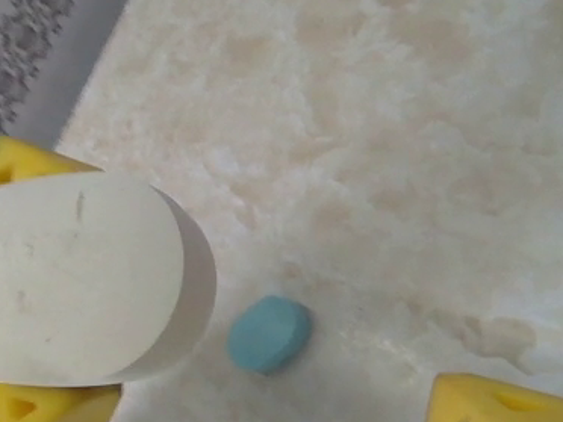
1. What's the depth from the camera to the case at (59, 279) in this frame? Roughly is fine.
approximately 110 mm
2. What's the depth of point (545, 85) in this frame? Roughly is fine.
approximately 396 mm
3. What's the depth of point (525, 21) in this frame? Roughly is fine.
approximately 416 mm
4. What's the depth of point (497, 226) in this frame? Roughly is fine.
approximately 383 mm
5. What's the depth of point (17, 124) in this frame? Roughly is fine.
approximately 678 mm
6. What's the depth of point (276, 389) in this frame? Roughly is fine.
approximately 425 mm
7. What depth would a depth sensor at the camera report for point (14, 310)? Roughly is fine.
approximately 110 mm
